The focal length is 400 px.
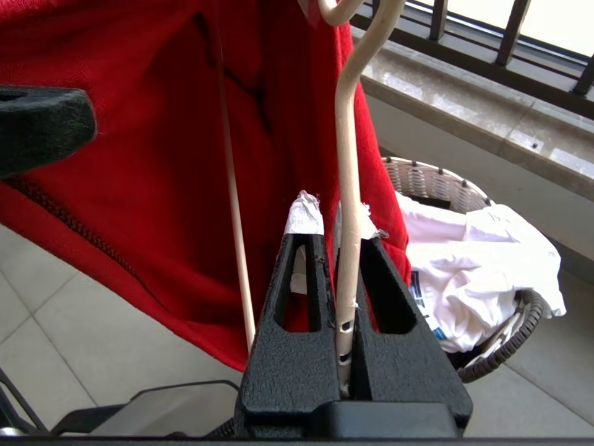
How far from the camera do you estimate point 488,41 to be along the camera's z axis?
2.322 ft

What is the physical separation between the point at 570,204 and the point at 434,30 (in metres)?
0.387

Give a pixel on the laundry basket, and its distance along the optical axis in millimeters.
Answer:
[508,352], 398 millimeters

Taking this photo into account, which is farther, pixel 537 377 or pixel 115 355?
pixel 115 355

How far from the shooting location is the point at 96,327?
3.134 feet

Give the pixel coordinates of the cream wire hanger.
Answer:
(348,185)

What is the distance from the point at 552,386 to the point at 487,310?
409 mm

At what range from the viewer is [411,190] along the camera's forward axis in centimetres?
64.9

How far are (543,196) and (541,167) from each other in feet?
0.259

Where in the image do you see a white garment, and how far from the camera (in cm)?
(477, 266), 49.9 cm

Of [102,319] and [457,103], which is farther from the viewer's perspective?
[102,319]

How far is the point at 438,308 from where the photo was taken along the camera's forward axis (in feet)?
1.655

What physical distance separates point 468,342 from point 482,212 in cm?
17.3

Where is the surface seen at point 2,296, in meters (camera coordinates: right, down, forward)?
(-0.785, 0.195, 1.050)

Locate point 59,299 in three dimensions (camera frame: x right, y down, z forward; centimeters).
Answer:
(-60.6, 19.5, 101.2)

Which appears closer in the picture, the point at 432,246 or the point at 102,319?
the point at 432,246

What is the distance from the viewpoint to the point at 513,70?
66.6 centimetres

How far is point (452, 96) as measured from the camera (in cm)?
73.7

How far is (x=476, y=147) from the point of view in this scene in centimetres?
73.3

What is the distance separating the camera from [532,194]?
72.9 centimetres
